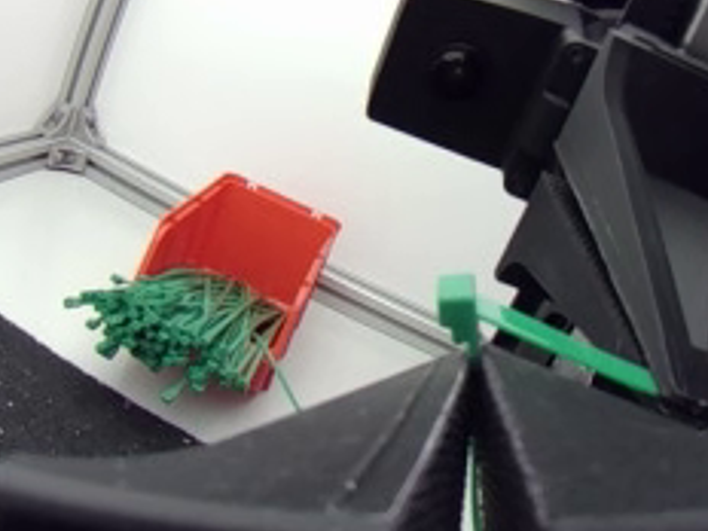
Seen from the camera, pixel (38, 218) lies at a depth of 29.3 in.
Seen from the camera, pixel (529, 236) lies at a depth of 6.3 in.
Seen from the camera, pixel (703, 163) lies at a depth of 5.5 in.
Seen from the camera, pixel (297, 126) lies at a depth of 33.3 in.
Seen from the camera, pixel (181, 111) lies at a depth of 34.5 in.
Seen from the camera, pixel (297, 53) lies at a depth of 32.2 in.
